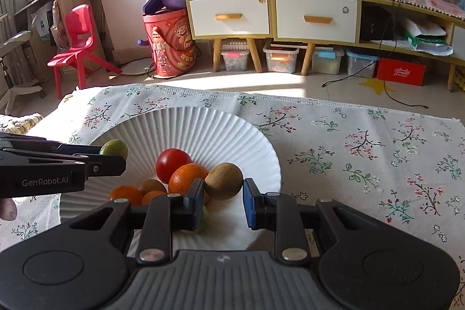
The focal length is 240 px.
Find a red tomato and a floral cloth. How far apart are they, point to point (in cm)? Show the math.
Red tomato: at (171, 158), depth ≈ 22.9 cm
Floral cloth: at (411, 170), depth ≈ 21.9 cm
Difference in the image plane ≈ 27.4 cm
Depth difference = 22.9 - 21.9 = 1.0 cm
Distance = sqrt(difference in the image plane^2 + depth difference^2) = sqrt(27.4^2 + 1.0^2) = 27.4 cm
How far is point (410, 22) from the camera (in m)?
0.81
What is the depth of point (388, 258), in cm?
4.6
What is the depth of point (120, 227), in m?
0.07
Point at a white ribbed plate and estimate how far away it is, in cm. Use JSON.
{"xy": [214, 136], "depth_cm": 26.4}
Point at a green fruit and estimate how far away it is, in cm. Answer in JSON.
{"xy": [115, 147], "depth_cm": 20.9}
